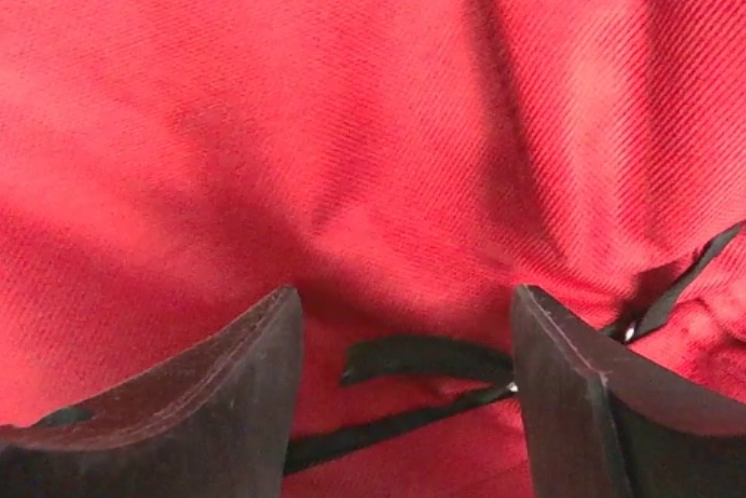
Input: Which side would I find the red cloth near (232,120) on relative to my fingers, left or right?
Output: left
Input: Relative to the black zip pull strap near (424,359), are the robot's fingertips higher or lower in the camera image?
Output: higher
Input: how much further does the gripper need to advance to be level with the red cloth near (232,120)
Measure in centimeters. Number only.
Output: 1.8
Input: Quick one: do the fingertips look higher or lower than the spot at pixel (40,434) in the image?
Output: higher
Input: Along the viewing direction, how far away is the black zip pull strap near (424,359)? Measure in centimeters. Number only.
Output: 15.3
